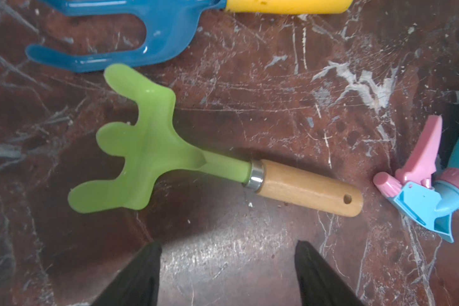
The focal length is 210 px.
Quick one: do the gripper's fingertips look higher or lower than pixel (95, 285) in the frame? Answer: higher
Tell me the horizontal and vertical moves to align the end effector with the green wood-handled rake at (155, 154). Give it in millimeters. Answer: left by 43, then up by 20
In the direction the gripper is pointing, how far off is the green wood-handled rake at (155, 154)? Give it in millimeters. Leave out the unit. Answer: 45
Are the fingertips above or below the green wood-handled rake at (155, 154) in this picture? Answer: below
